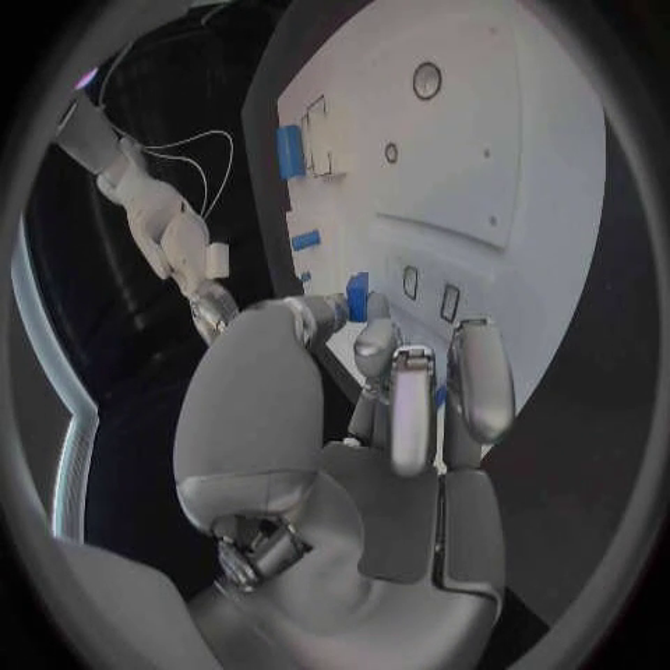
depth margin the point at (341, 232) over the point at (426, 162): 114 mm
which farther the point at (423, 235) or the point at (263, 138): the point at (263, 138)
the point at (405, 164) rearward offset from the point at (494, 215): 33 mm
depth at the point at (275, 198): 385 mm
